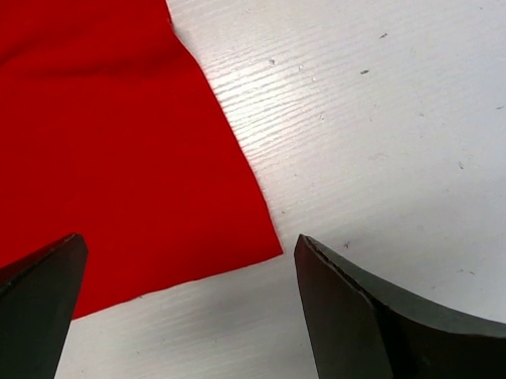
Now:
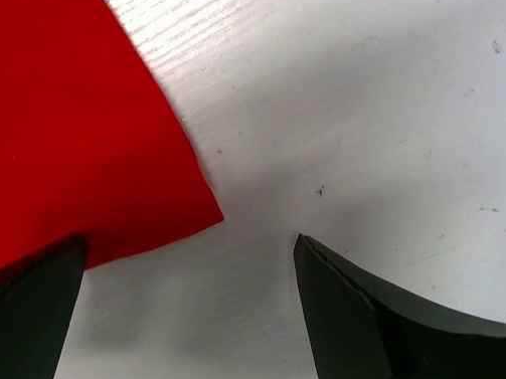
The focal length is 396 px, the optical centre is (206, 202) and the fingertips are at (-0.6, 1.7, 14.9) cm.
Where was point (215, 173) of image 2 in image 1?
[279, 225]
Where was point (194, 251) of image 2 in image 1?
[259, 275]
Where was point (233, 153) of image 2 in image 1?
[292, 214]
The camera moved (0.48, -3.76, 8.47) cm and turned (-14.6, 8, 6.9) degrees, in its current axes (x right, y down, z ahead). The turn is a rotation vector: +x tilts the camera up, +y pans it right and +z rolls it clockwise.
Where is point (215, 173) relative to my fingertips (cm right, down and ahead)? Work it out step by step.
Match in image 1: (279, 225)
Lens distortion: small
Without the rotation = (279, 225) rotated by (14.6, -8, -6.9) degrees = (220, 118)
Parallax in y = 118 − 173 = -55 px
Pixels from centre = 118 − 202 = -84 px
Depth = (focal length × move down − pixels from centre × move ahead) ÷ parallax = (396 × (-3.76) − (-84) × 8.47) ÷ (-55) = (-1488.96 − (-711.48)) ÷ (-55) = -777.48 ÷ (-55) = 14.1 cm
Right of the camera = (x − centre x) × depth ÷ focal length = (215 − 206) × 14.1 ÷ 396 = 0.3 cm
Down from the camera = (y − centre y) × depth ÷ focal length = (173 − 202) × 14.1 ÷ 396 = -1.0 cm
From the fingertips = (right, down, depth) − fingertips = (0.3, -1.0, 14.1) − (-0.6, 1.7, 14.9) = (0.9, -2.7, -0.8) cm
If I closed now, would that point be between the fingertips? no
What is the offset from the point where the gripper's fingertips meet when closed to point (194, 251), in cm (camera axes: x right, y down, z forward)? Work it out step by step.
Match in image 1: (259, 275)
Lens distortion: small
Without the rotation = (259, 275) rotated by (14.6, -8, -6.9) degrees = (205, 170)
Parallax in y = 170 − 251 = -81 px
Pixels from centre = 170 − 202 = -32 px
Depth = (focal length × move down − pixels from centre × move ahead) ÷ parallax = (396 × (-3.76) − (-32) × 8.47) ÷ (-81) = (-1488.96 − (-271.04)) ÷ (-81) = -1217.92 ÷ (-81) = 15.0 cm
Right of the camera = (x − centre x) × depth ÷ focal length = (194 − 206) × 15.0 ÷ 396 = -0.5 cm
Down from the camera = (y − centre y) × depth ÷ focal length = (251 − 202) × 15.0 ÷ 396 = 1.9 cm
From the fingertips = (right, down, depth) − fingertips = (-0.5, 1.9, 15.0) − (-0.6, 1.7, 14.9) = (0.1, 0.2, 0.1) cm
If I closed now, would that point be between the fingertips? yes
